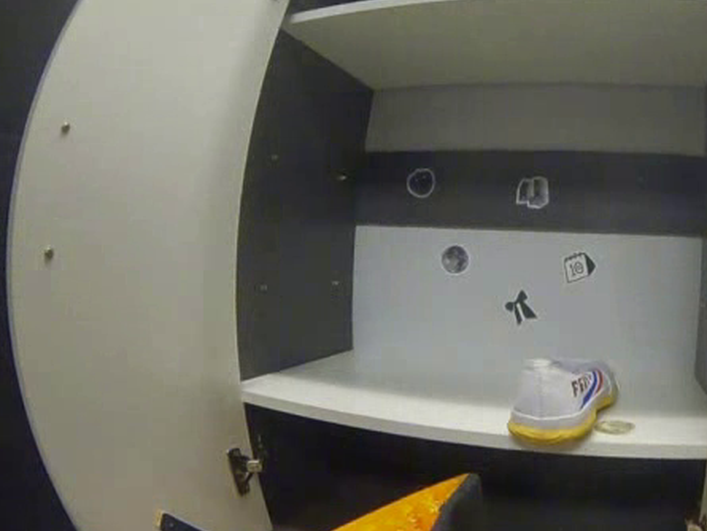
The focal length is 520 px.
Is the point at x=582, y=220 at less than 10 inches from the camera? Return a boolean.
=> False
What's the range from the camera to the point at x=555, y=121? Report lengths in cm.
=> 62.6 centimeters
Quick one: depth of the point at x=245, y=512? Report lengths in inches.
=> 19.8 inches
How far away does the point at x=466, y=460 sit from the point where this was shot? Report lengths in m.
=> 0.650 meters
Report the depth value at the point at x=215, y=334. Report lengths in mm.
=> 503 millimeters
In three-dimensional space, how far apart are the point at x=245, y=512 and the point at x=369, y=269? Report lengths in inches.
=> 16.7 inches
